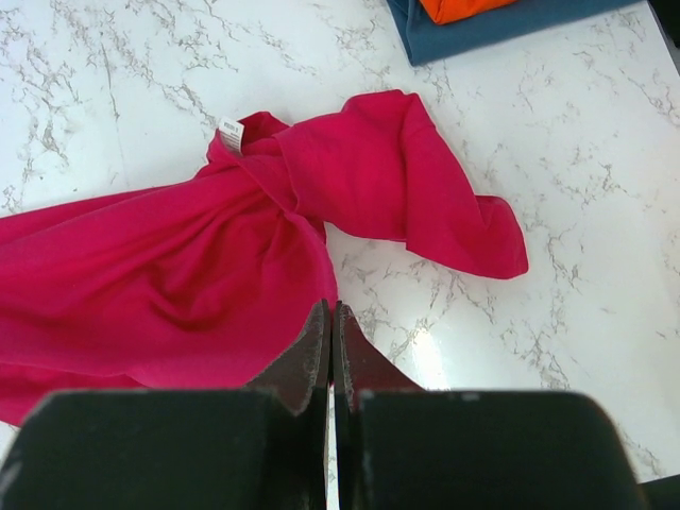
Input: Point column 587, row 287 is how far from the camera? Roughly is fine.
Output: Approx. 35 centimetres
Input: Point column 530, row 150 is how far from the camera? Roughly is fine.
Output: Approx. 37 centimetres
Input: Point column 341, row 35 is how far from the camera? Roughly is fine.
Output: Approx. 40 centimetres
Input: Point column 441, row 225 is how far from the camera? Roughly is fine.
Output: Approx. 32 centimetres
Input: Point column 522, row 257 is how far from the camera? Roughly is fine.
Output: Approx. 33 centimetres
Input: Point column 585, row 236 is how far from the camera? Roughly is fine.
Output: Approx. 35 centimetres
